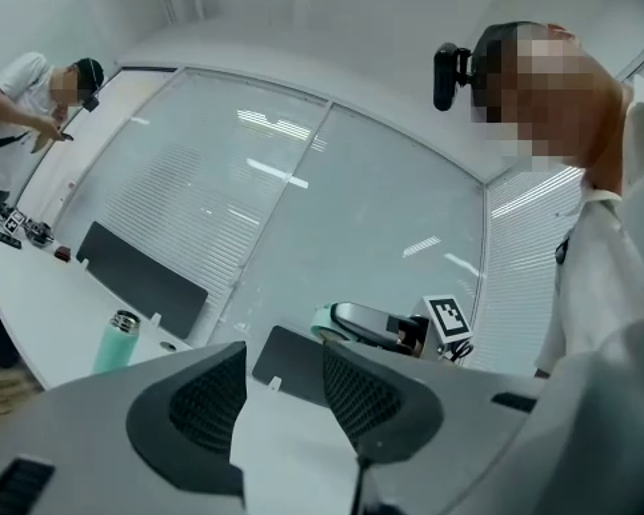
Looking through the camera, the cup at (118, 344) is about 0.23 m away.
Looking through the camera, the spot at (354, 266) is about 0.96 m away.
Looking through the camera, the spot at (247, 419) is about 0.69 m away.
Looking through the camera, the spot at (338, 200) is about 1.02 m away.
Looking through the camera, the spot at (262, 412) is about 0.71 m away.
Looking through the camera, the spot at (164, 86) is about 0.94 m away.
